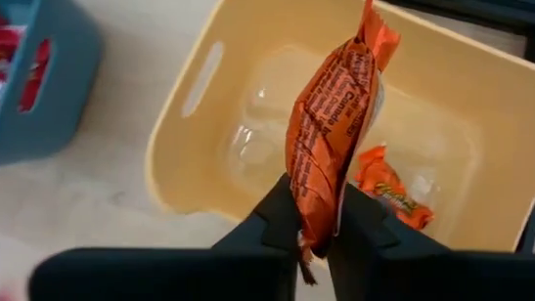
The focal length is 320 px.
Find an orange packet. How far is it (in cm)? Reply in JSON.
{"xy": [334, 111], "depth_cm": 7.8}
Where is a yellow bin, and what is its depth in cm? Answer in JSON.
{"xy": [481, 125], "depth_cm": 21.5}
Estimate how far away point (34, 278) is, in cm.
3.6
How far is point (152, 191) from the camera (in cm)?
15.8
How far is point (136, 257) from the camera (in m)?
0.035
